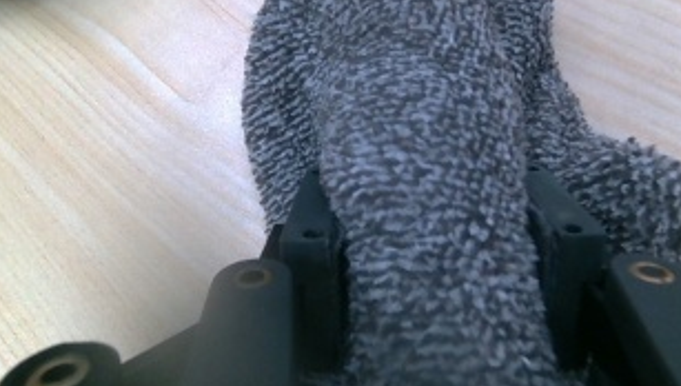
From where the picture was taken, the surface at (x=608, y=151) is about 9.5 cm away.
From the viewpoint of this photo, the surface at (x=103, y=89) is 14.8 cm away.
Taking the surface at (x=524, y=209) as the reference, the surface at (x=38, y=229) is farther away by 5.6 cm.
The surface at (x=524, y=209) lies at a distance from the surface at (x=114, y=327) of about 9.8 cm.
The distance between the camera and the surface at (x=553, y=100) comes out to 10.7 cm.
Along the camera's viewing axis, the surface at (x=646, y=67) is 12.4 cm out.
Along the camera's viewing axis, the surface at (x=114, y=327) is 11.9 cm out.
